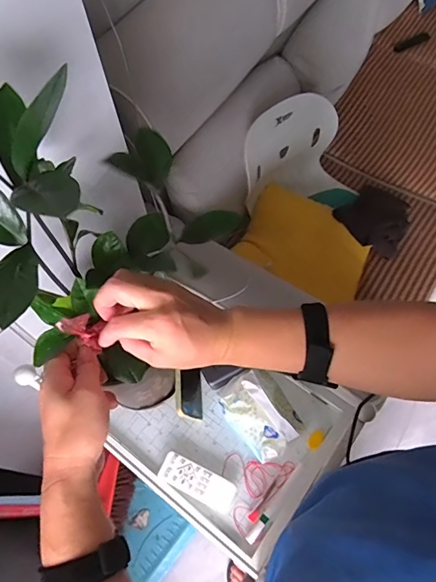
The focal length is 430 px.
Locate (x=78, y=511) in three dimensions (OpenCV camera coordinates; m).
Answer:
(-0.112, 0.177, 0.342)

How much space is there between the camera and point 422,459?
1.248ft

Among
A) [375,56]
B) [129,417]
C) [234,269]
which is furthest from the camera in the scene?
[375,56]

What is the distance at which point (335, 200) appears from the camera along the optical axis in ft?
4.385

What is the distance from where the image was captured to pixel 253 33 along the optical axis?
1111mm

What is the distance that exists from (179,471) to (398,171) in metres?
1.177

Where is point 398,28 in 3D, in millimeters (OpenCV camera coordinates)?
(663, -961, 1562)

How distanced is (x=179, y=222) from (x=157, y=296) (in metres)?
0.746

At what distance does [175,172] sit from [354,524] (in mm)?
874

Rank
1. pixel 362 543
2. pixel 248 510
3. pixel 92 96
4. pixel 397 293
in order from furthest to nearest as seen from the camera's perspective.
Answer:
1. pixel 397 293
2. pixel 248 510
3. pixel 92 96
4. pixel 362 543

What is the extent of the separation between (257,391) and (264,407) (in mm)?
26

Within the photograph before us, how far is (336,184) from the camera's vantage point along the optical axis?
1.346 metres

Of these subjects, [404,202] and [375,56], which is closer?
[404,202]

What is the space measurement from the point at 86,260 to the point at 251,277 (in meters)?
0.507

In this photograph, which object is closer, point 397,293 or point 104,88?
point 104,88

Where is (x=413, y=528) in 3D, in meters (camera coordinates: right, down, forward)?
(0.134, 0.163, 0.292)

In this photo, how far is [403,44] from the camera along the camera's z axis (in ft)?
5.320

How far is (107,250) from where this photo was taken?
0.446 m

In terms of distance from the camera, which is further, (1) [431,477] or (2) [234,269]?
(2) [234,269]

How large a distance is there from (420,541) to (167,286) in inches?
10.72

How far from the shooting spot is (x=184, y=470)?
662 mm

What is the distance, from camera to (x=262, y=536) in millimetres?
622

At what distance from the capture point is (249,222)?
1.282 meters
